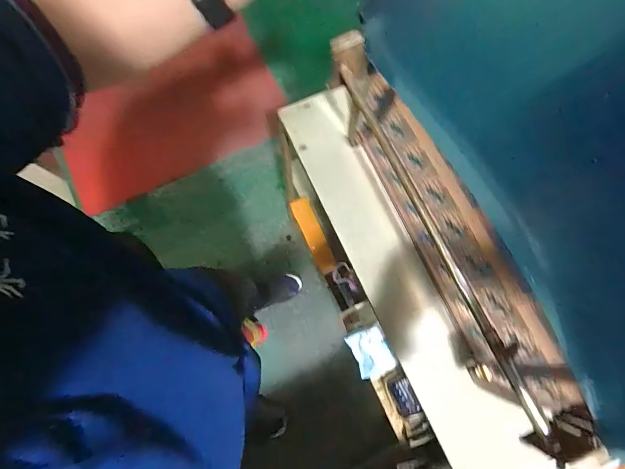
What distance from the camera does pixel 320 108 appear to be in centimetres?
64.4

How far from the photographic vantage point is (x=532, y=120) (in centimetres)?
67.0

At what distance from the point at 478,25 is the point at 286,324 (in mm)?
1121

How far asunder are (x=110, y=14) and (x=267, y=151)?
4.149ft

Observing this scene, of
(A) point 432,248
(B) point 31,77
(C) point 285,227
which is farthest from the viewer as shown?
(C) point 285,227

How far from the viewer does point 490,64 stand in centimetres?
60.6

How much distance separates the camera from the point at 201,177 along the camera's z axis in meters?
1.490

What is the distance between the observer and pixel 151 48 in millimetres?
308

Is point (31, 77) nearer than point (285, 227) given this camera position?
Yes

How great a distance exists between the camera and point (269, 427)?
1.294 meters

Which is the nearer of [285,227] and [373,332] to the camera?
[373,332]

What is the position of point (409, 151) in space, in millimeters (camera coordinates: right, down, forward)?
(133, -113, 470)

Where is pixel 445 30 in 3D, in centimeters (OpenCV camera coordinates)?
(21.2, -32.6, 54.9)

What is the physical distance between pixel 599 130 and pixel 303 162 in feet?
1.791

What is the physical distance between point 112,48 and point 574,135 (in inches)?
30.10

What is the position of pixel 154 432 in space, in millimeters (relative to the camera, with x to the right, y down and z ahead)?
(-111, 139, 242)

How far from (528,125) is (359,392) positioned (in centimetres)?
107.0

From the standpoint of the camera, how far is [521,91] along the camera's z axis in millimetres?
637

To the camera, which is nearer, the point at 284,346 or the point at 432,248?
the point at 432,248

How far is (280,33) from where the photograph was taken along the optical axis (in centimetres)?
150.7

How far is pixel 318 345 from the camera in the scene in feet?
4.345

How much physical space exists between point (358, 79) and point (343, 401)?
119.8cm

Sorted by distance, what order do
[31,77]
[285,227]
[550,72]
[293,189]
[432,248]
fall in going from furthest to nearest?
[285,227], [293,189], [550,72], [432,248], [31,77]
